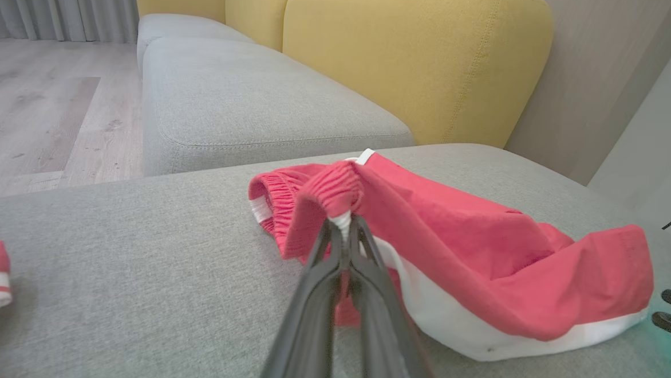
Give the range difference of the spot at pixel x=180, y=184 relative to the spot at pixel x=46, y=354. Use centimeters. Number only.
15
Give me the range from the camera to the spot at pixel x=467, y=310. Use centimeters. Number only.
13
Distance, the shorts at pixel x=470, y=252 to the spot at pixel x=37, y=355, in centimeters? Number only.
25
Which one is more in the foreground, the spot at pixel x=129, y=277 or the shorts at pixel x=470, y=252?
spot at pixel x=129, y=277
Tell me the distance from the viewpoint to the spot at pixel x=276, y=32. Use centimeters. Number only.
145
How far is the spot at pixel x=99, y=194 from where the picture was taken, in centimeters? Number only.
24
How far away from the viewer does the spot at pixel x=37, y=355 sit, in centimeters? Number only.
12
